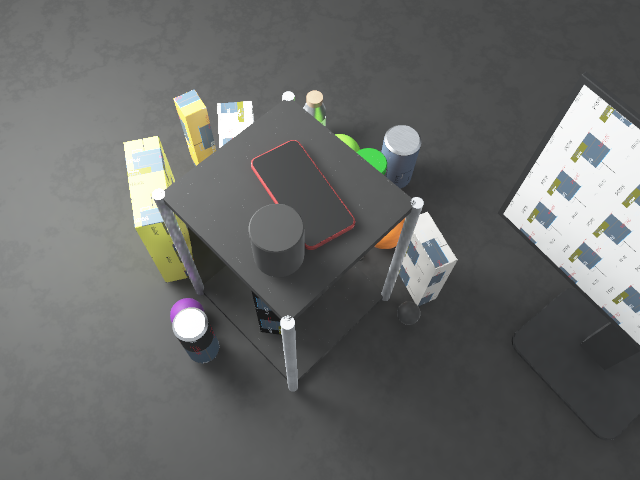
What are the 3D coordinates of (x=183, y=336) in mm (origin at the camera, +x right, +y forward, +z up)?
(-200, 868, -141)

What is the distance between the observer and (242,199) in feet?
2.434

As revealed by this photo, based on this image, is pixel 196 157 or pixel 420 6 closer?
pixel 196 157

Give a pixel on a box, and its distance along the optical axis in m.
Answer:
(195, 126), 1.000 m

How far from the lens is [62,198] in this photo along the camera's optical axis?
1.118m

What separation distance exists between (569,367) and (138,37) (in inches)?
42.87

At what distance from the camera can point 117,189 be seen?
1.129 meters

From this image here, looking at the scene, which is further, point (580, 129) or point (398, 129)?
point (398, 129)

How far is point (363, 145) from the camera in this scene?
1186 millimetres

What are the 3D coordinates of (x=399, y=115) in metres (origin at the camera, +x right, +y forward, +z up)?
(0.164, 1.221, 0.256)

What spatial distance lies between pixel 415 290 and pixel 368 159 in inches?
9.37

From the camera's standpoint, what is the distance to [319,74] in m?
1.264

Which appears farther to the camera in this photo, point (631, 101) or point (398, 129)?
point (631, 101)

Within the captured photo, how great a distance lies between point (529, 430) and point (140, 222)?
687 millimetres

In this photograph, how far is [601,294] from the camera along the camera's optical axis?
2.829 ft

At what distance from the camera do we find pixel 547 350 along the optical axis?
99.9 centimetres

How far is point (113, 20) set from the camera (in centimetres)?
131.9

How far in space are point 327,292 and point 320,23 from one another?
648 mm
